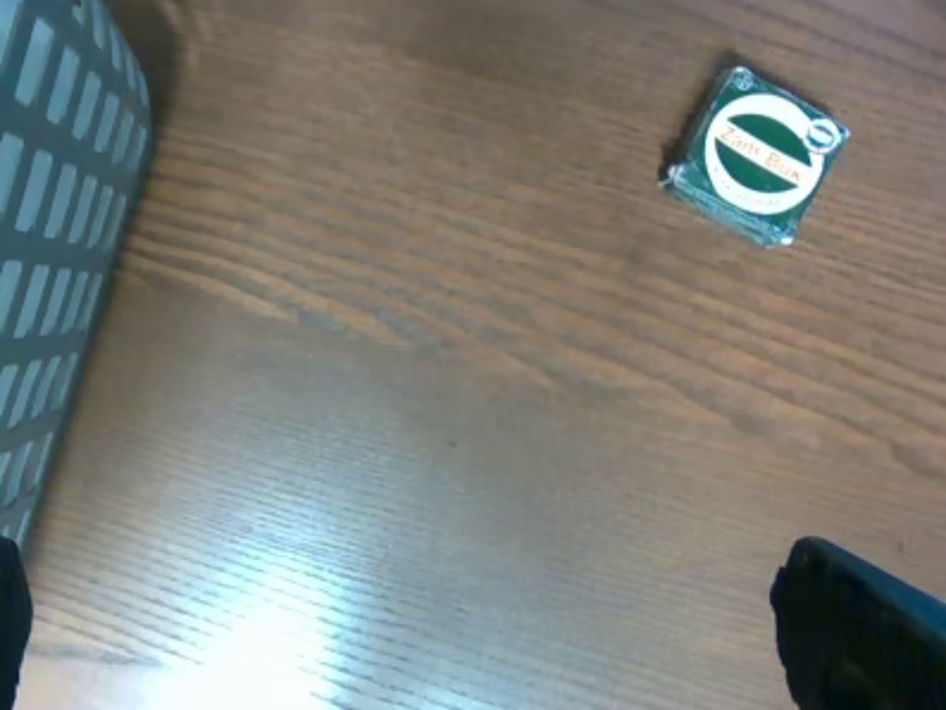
Q1. Not the length, the width: how wide is the green-and-white round label at x=766, y=141? Tell me briefly.
A1. Around 5.6 cm across.

Q2. Please report the distance between the lens and the green-and-white round label at x=766, y=141. Tell me briefly.
A2. 35.8 cm, roughly.

